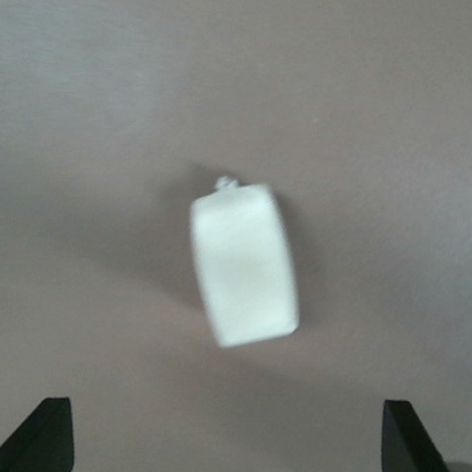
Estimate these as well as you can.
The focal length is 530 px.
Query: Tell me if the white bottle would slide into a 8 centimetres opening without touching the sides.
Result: Yes
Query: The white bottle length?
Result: I'd guess 7.6 centimetres.
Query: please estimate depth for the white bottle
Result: Around 21.7 centimetres.
